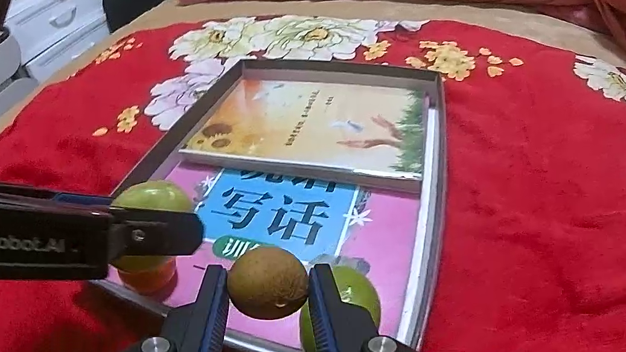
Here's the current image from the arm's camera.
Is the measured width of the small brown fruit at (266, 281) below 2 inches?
Yes.
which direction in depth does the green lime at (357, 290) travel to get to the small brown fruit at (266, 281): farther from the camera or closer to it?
closer
